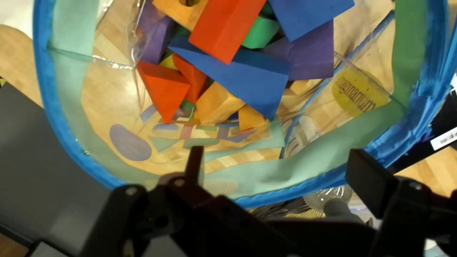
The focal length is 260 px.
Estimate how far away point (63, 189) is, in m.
1.969
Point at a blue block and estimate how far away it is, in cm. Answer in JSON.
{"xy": [242, 82], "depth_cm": 31.1}
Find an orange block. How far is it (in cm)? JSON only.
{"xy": [216, 103], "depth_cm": 35.3}
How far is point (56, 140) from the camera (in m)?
1.757
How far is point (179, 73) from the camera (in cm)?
35.9
